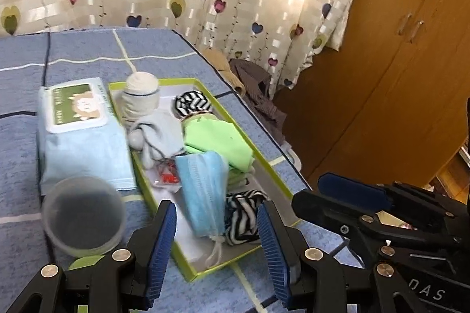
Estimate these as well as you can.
[request] Would a person facing the camera need to reach to their left to get the wipes pack? Format: JSON
[reply] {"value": "no"}
[request] Is the cream rolled sock located at (141, 94) lost if only the left half of the frame is kept? Format: JSON
[reply] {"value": "no"}
[request] Which side of the wipes pack do I nudge, left or right, so it ends up farther from the middle of the image? Format: JSON
[reply] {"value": "right"}
[request] If the grey sock located at (158, 132) were knocked straight sideways toward the farther of the photo's left and right edges, which edge would it head for, right or left? Format: JSON
[reply] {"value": "right"}
[request] Which side of the cream rolled sock located at (141, 94) would you tap to send it away from the middle of the picture, right or left? Format: JSON
[reply] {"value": "right"}
